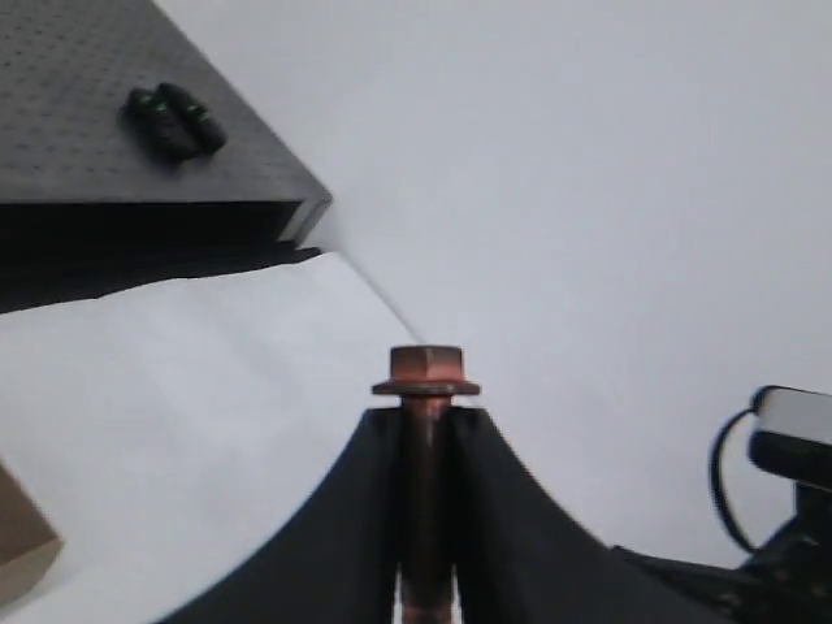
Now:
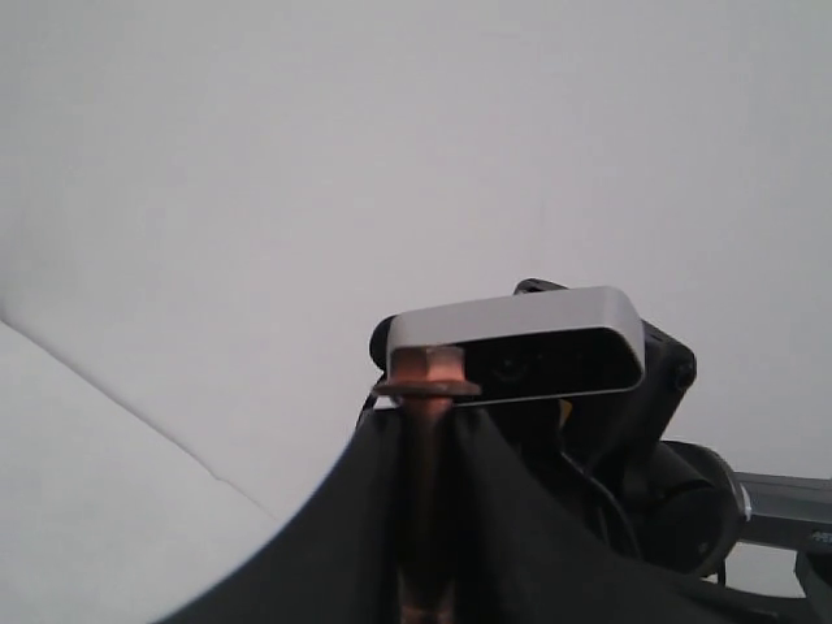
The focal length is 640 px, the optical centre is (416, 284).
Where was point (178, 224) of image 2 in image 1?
[495, 185]
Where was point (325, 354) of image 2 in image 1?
[620, 332]
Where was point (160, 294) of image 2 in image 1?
[469, 249]
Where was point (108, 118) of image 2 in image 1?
[448, 82]
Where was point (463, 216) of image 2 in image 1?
[813, 204]
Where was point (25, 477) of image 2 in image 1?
[350, 391]
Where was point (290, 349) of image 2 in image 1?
[584, 320]
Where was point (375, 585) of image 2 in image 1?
on the gripper
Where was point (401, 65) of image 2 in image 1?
[763, 28]
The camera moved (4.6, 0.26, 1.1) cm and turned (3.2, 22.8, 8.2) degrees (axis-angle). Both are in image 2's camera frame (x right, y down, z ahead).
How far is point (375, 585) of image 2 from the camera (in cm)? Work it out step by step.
Match in image 1: it moves with the camera, so can't triangulate
Depth by eye ≈ 6.7 cm
